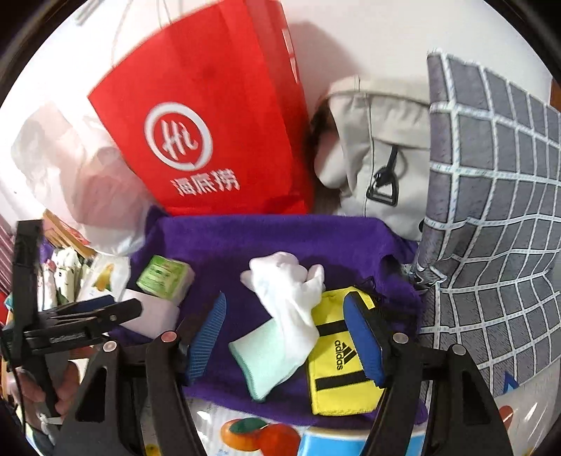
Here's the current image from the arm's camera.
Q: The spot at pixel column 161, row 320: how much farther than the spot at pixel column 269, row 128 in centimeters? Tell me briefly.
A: I'd say 3 centimeters.
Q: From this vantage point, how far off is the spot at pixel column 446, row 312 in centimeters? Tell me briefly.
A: Approximately 15 centimeters.
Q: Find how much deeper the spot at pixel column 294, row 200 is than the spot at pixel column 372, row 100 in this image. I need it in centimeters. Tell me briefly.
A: Roughly 10 centimeters farther from the camera.
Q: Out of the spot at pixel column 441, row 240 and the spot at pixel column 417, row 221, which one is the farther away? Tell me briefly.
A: That's the spot at pixel column 417, row 221.
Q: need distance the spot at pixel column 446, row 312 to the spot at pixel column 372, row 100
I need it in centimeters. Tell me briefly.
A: I'd say 20 centimeters.
